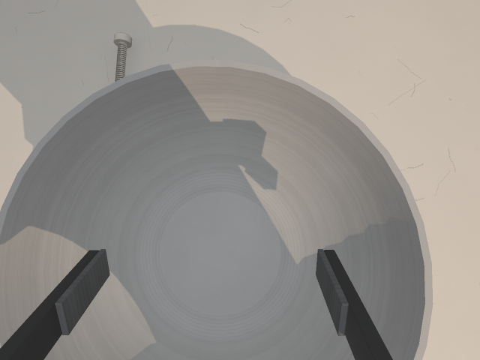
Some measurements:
Q1. Describe the move, relative to the hand, that would put the fingertips at the bolt at x=121, y=53. I need it in centimeters.
A1. 6.7 cm left, 9.2 cm up and 10.2 cm forward in the hand's frame.

Q2. Figure out whether the surface at x=23, y=212 lies left or right of the hand.
A2. Going by the photo, left.

Q3. From the wrist cam's point of view, where is the surface at x=289, y=44 relative to the gripper's aim, horizontally and vertically? I need it in centimeters.
A3. You'd go 4.5 cm right and 9.8 cm up.

Q4. Say how far the tool tip is from the bowl at x=214, y=220. I need it in centimeters.
A4. Looks like 6.0 cm.

